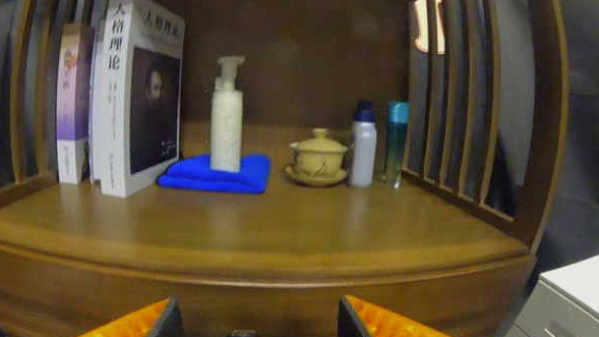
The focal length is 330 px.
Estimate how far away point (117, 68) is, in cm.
33.0
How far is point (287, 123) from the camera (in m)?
0.56
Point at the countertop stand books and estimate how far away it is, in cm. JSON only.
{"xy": [137, 93], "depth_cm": 36.5}
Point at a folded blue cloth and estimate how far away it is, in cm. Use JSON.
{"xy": [215, 174], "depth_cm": 42.1}
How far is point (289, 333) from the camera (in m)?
0.23
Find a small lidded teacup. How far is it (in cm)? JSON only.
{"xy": [318, 157], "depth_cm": 44.3}
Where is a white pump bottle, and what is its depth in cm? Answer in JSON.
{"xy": [227, 116], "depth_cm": 44.8}
